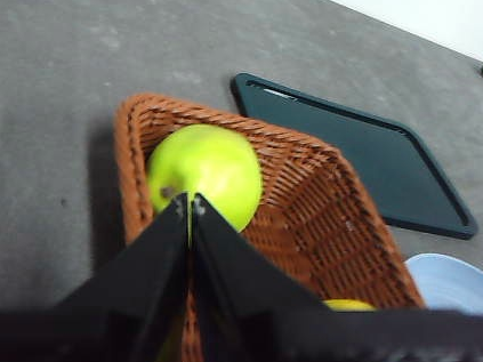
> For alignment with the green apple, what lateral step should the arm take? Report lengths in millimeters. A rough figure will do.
9 millimeters right.
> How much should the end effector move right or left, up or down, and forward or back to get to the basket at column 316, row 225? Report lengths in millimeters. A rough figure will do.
94 millimeters right / 146 millimeters down / 214 millimeters forward.
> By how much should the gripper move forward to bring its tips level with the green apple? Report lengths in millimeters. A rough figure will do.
Approximately 146 millimeters.
